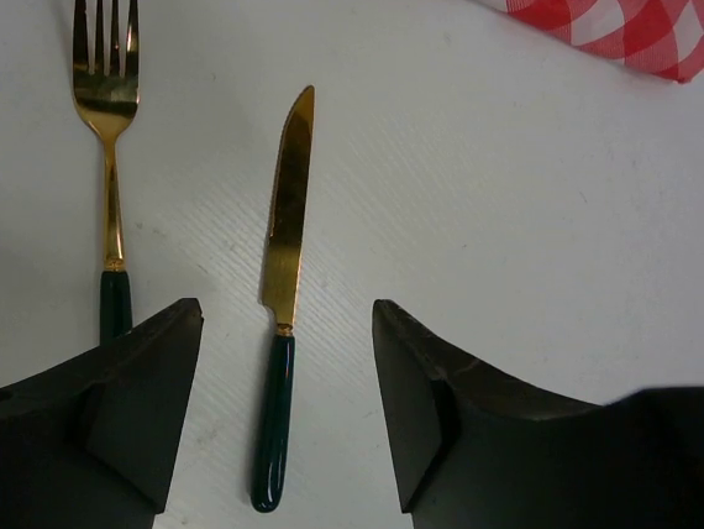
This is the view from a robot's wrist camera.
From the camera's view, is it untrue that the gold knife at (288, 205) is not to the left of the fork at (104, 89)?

no

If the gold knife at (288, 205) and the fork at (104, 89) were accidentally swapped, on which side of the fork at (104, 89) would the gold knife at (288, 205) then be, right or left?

left

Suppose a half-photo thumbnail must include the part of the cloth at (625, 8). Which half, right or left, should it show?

right

